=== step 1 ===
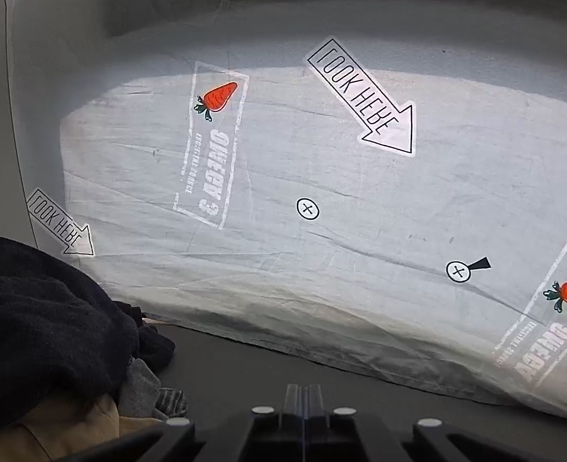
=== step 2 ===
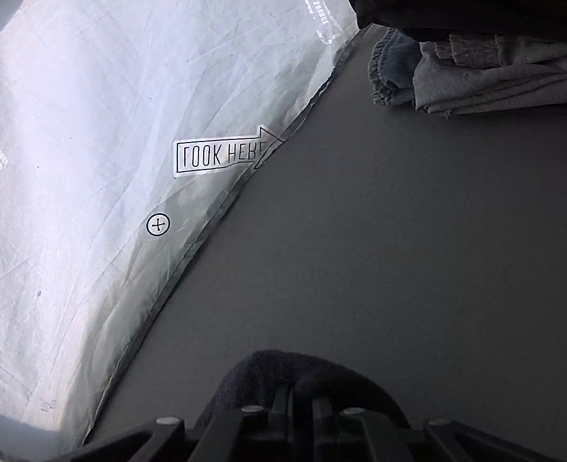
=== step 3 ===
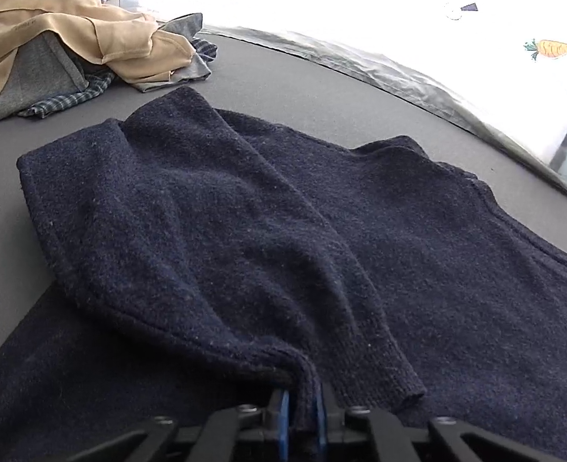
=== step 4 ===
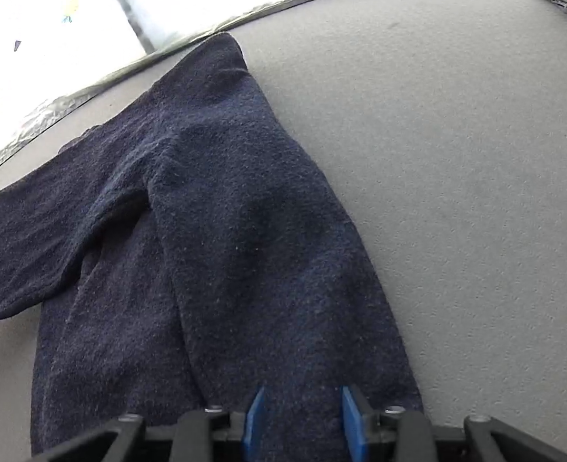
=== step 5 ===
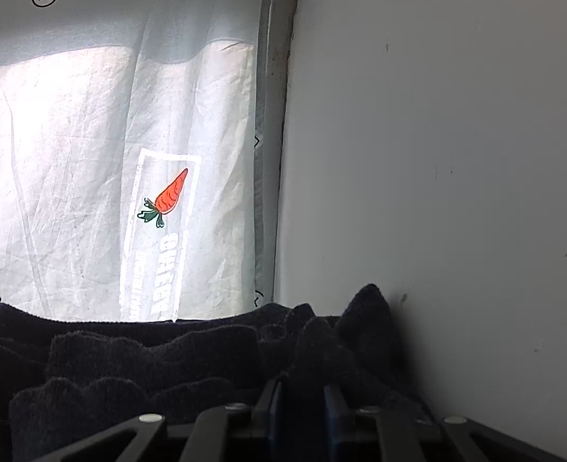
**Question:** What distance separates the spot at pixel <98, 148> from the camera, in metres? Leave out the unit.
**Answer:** 0.353

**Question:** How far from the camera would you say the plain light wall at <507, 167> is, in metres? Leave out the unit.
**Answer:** 0.118

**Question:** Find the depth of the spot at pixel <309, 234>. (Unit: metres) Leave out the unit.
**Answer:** 0.337

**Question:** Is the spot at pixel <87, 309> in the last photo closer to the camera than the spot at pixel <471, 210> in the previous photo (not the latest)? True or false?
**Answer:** false

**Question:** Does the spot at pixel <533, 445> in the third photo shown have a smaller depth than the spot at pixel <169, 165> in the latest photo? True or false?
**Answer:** true

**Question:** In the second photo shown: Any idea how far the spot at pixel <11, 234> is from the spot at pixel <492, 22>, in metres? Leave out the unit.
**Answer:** 0.490

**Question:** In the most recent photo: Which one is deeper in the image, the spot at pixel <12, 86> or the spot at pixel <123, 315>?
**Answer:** spot at pixel <123, 315>

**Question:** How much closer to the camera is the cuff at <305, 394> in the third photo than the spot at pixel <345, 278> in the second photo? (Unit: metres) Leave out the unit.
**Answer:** 0.199

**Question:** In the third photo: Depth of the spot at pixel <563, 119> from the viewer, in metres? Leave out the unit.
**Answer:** 0.406

